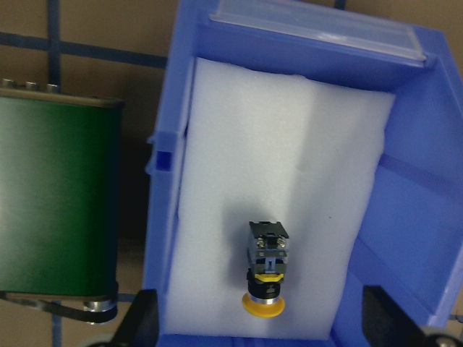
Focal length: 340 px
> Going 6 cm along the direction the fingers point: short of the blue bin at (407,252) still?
yes
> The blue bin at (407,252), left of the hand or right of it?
right
